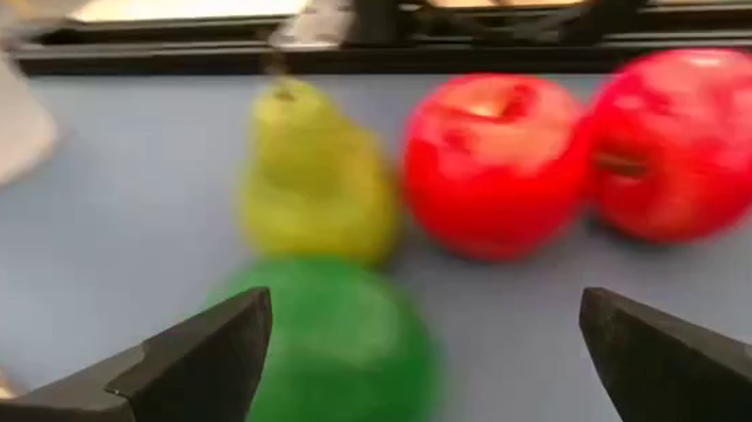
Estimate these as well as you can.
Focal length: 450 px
Query: A puck slides from the red apple at 496,162 horizontally toward the right border of the image. Will it go over the image's central vertical line?
(A) no (B) yes
Result: A
Query: If I poke the right side of the pear at 316,208, as seen in the image, does it move closer to the red apple at 496,162?
(A) yes (B) no
Result: B
